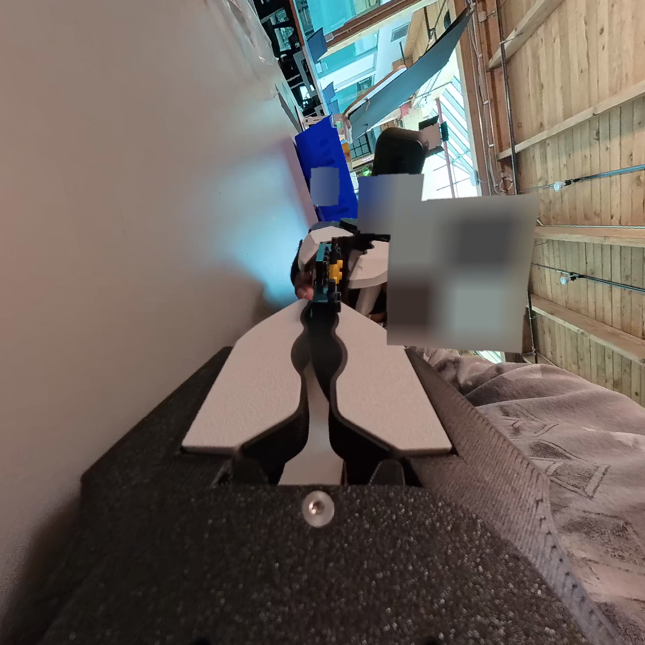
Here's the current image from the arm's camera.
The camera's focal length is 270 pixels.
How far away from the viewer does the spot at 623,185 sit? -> The depth is 276 cm.
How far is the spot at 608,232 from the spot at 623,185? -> Around 45 cm.
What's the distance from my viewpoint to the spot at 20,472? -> 6 cm or so.
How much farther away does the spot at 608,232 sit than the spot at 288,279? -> Approximately 258 cm.
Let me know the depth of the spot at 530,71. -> I'd say 358 cm.
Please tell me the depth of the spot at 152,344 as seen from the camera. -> Roughly 11 cm from the viewpoint.
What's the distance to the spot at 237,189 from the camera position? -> 23 cm.
